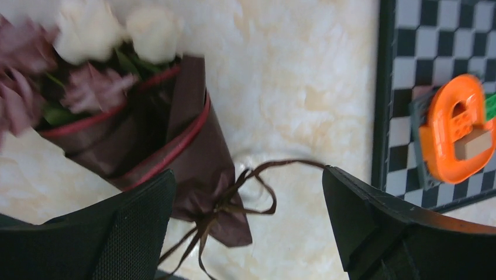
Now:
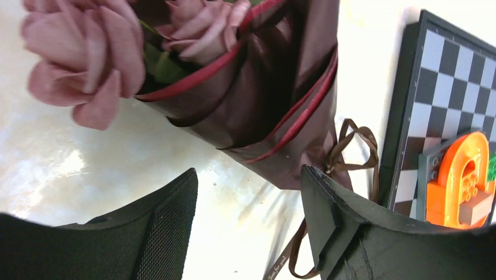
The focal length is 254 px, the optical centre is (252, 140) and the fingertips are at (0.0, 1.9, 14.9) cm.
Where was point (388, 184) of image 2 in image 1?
[380, 131]
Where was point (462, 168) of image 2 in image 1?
[450, 110]
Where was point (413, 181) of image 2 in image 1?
[407, 127]
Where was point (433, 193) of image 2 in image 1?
[426, 136]
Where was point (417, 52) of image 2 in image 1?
[390, 16]
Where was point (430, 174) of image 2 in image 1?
[420, 119]
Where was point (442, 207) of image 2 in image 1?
[434, 146]
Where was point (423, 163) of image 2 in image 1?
[414, 110]
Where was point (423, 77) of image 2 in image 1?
[401, 35]
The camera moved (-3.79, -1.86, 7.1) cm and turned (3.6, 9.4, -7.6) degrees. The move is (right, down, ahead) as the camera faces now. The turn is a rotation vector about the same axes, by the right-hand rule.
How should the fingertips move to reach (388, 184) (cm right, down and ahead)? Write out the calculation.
Same point in image 1: (380, 131)
Lens distortion: small
Corrected for the turn = (380, 131) rotated by (-3.6, -9.4, 7.6) degrees = (331, 160)
Shift in x = 331 − 388 = -57 px
Pixels from centre = 331 − 252 = 79 px
Depth = (focal length × move right − pixels from centre × move ahead) / shift = (254 × (-3.79) − 79 × 7.1) / (-57) = (-962.66 − 560.9) / (-57) = -1523.56 / (-57) = 26.7 cm
Right of the camera ≈ 14.5 cm
Down from the camera ≈ 4.7 cm
From the fingertips = (right, down, depth) − fingertips = (14.5, 4.7, 26.7) − (0.0, 1.9, 14.9) = (14.5, 2.8, 11.8) cm
Between the fingers? no
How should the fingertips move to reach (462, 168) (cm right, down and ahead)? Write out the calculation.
Same point in image 1: (450, 110)
Lens distortion: small
Corrected for the turn = (450, 110) rotated by (-3.6, -9.4, 7.6) degrees = (391, 149)
Shift in x = 391 − 462 = -71 px
Pixels from centre = 391 − 252 = 139 px
Depth = (focal length × move right − pixels from centre × move ahead) / shift = (254 × (-3.79) − 139 × 7.1) / (-71) = (-962.66 − 986.9) / (-71) = -1949.56 / (-71) = 27.5 cm
Right of the camera ≈ 23.2 cm
Down from the camera ≈ 3.2 cm
From the fingertips = (right, down, depth) − fingertips = (23.2, 3.2, 27.5) − (0.0, 1.9, 14.9) = (23.2, 1.3, 12.6) cm
Between the fingers? no
